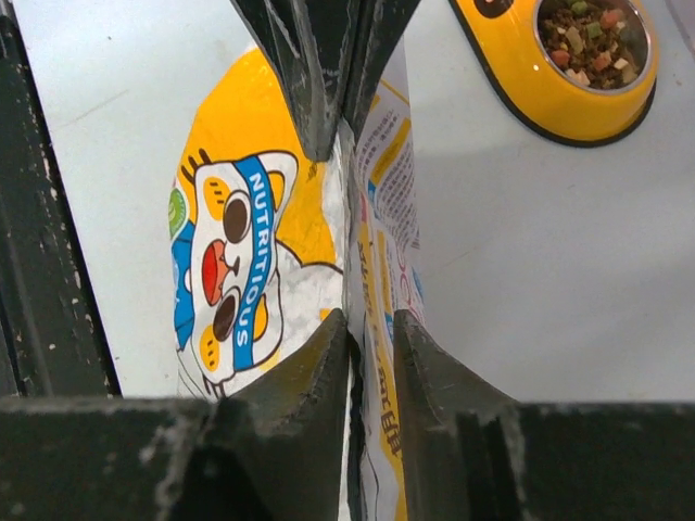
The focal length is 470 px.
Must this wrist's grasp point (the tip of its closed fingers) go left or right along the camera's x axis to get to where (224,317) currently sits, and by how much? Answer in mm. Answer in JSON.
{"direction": "left", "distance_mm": 66}

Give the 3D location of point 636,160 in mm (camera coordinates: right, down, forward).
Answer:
(322, -112, 501)

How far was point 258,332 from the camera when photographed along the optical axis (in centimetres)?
20.1

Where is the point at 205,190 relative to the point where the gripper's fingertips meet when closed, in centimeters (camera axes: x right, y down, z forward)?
(-8.0, -5.4, 9.5)

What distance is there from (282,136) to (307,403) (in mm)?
155

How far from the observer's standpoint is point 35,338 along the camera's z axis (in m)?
0.38

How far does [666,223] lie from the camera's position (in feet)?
1.61

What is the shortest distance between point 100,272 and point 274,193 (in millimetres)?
259

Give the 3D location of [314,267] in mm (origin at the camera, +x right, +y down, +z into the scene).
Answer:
(-13, 3, 182)

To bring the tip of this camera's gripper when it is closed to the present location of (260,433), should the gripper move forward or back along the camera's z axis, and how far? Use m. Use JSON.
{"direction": "back", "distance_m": 0.106}

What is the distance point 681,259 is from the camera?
48.4cm

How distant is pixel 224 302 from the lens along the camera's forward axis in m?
0.23

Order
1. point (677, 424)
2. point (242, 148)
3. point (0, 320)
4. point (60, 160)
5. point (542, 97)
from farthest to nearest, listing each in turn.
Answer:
1. point (542, 97)
2. point (60, 160)
3. point (0, 320)
4. point (242, 148)
5. point (677, 424)

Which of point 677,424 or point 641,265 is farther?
point 641,265

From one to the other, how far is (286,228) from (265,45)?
0.08 meters

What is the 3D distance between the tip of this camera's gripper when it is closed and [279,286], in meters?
0.06

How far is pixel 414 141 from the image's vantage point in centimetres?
46.5

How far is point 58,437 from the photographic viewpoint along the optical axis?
3.4 cm

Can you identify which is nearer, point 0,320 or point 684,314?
point 0,320

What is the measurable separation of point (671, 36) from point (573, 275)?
1.141 ft

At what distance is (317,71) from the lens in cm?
12.4

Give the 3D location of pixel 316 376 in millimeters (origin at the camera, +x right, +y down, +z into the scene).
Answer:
(-6, 22, 91)

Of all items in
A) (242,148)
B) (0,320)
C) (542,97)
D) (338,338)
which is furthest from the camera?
(542,97)

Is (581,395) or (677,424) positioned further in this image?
(581,395)

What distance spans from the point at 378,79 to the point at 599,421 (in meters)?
0.12

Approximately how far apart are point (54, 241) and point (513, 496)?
44.7cm

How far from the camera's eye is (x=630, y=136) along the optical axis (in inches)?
19.94
